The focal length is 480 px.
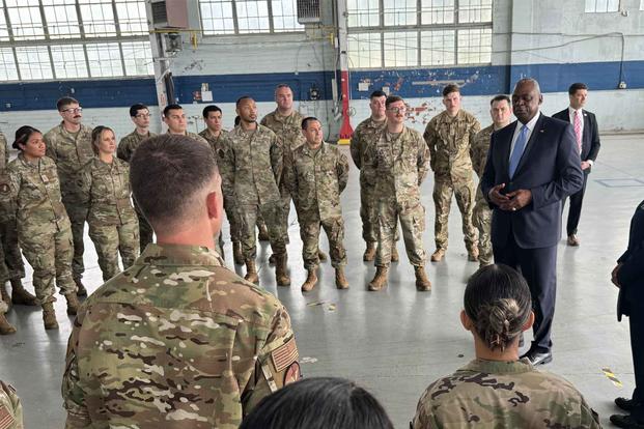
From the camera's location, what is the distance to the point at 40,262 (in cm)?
362

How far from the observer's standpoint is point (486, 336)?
4.26 ft

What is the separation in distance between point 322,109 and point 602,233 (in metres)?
8.28

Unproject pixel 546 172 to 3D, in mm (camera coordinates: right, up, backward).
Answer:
(1247, 234, -2666)

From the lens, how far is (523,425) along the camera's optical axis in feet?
3.92

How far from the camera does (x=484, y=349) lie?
131 centimetres

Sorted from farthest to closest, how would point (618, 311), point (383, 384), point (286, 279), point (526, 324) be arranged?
point (286, 279)
point (383, 384)
point (618, 311)
point (526, 324)

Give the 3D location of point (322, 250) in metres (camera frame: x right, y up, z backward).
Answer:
(0.00, -0.39, -5.19)

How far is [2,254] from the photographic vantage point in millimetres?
4098

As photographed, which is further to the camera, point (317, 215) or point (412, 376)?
point (317, 215)

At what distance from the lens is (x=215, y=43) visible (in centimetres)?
1185

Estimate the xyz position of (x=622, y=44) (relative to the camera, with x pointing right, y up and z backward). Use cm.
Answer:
(710, 403, -1131)

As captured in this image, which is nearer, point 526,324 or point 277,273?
point 526,324

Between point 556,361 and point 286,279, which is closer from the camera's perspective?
point 556,361

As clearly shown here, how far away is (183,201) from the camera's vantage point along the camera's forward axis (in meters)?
1.13

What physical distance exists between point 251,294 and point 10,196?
10.9 ft

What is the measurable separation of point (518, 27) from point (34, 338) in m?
11.5

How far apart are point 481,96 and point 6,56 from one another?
12.2 m

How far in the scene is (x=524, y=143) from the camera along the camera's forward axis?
2727 millimetres

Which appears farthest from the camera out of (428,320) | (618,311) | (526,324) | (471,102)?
(471,102)

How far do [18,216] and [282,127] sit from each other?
2541 mm

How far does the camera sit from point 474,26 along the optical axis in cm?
1138

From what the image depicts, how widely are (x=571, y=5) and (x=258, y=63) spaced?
7539 mm
